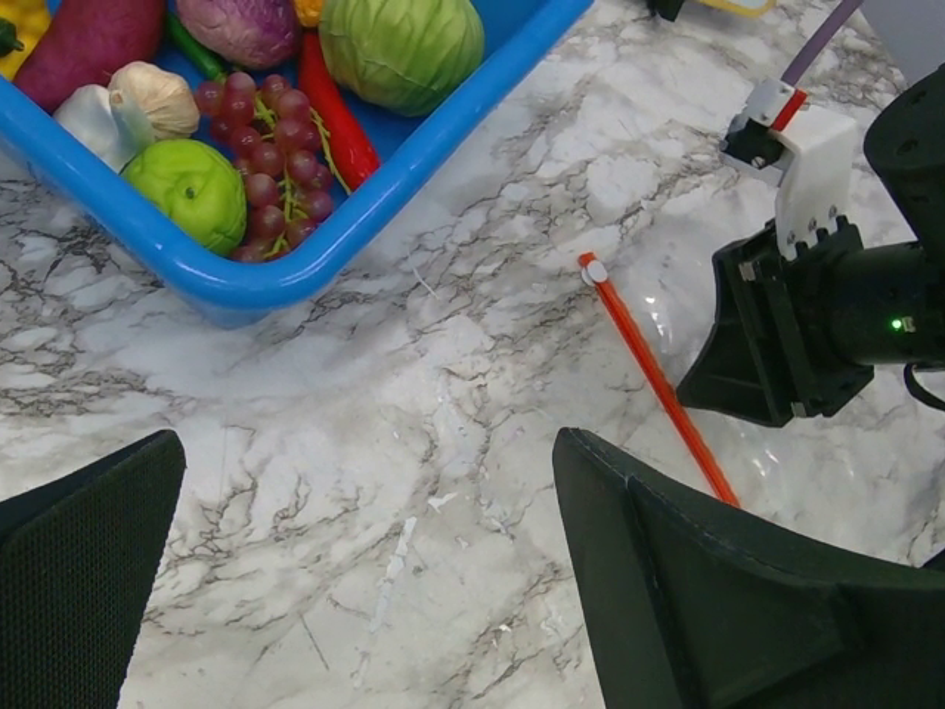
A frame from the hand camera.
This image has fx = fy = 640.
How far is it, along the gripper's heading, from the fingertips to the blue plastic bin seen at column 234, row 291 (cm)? About 8.9 cm along the axis.
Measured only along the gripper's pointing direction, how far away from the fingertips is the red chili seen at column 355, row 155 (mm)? Around 254 mm to go.
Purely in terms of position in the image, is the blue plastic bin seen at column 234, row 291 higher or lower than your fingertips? The blue plastic bin seen at column 234, row 291 is higher in the image.
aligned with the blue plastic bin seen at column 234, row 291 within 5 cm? nope
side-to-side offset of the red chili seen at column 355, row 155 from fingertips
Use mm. My estimate is 16 mm left.
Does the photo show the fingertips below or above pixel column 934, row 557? In the photo, the fingertips are above pixel column 934, row 557.
